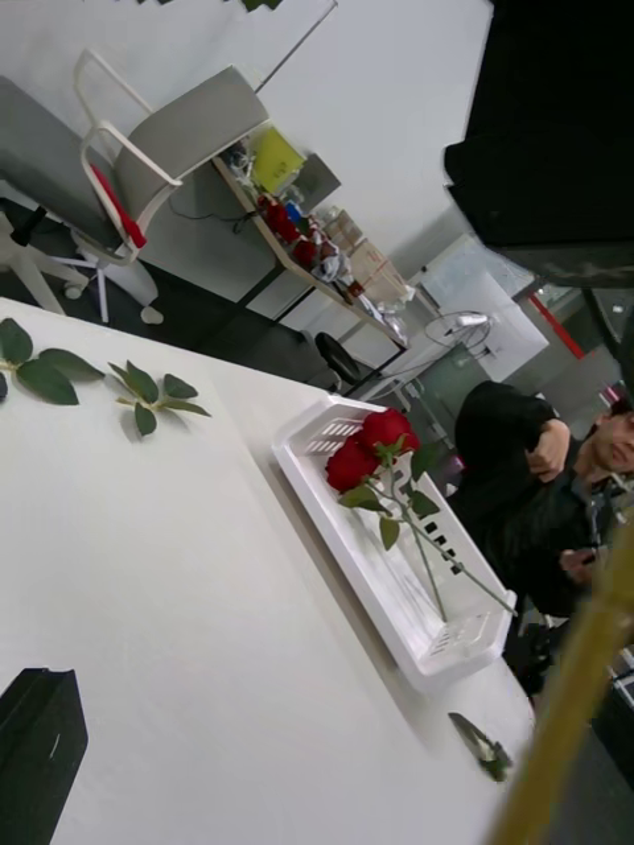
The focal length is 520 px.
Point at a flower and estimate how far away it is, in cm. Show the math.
Pixel: (350, 465)
Edge pixels: (330, 485), (365, 450)
Size in pixels = √((365 − 330)² + (485 − 450)²) = 49 px
Actual size ≈ 7.3 cm
Distance from the camera = focal length × actual size / size in pixels = 520 × 7.3 / 49 = 77.5 cm
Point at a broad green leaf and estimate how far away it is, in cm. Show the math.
Pixel: (42, 379)
Edge pixels: (21, 365), (78, 403)
Size in pixels = √((78 − 21)² + (403 − 365)²) = 69 px
Actual size ≈ 5.6 cm
Distance from the camera = focal length × actual size / size in pixels = 520 × 5.6 / 69 = 42.2 cm
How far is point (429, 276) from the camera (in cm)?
380.8
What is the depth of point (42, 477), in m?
0.390
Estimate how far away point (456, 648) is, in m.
0.634
